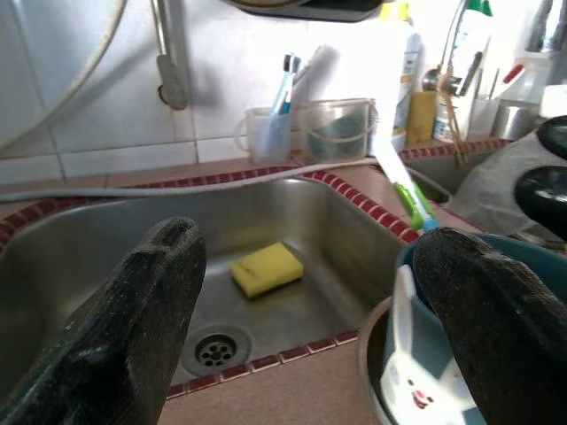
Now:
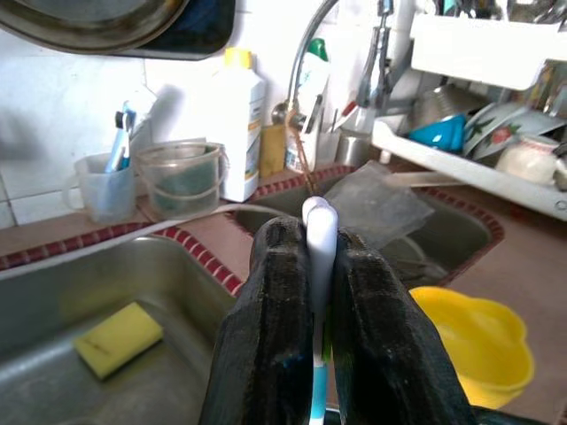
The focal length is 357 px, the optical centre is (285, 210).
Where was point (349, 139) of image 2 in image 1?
[510, 109]
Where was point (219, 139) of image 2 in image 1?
[369, 94]
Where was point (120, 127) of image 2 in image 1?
[287, 70]
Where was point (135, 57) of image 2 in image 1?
[301, 18]
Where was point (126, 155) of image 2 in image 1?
[287, 100]
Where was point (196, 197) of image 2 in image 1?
[346, 141]
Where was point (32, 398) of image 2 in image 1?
[197, 301]
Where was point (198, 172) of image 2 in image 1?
[350, 116]
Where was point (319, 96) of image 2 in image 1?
[478, 53]
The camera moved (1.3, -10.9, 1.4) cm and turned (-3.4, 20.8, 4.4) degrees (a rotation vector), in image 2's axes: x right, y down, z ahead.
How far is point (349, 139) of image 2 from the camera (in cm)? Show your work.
In image 1: (510, 109)
Lens distortion: small
Without the rotation = (510, 109) rotated by (3.4, -20.8, -4.4) degrees = (352, 91)
Disparity in y = 91 - 139 = -48 px
Pixels from centre = 91 - 210 = -119 px
Depth = (focal length * move down - pixels from centre * move ahead) / disparity = (357 * (-10.9) - (-119) * 1.4) / (-48) = (-3891.3 - (-166.6)) / (-48) = -3724.7 / (-48) = 77.6 cm
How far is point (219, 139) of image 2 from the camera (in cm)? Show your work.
In image 1: (369, 94)
Lens distortion: small
Without the rotation = (369, 94) rotated by (3.4, -20.8, -4.4) degrees = (228, 71)
Disparity in y = 71 - 139 = -68 px
Pixels from centre = 71 - 210 = -139 px
Depth = (focal length * move down - pixels from centre * move ahead) / disparity = (357 * (-10.9) - (-139) * 1.4) / (-68) = (-3891.3 - (-194.6)) / (-68) = -3696.7 / (-68) = 54.4 cm
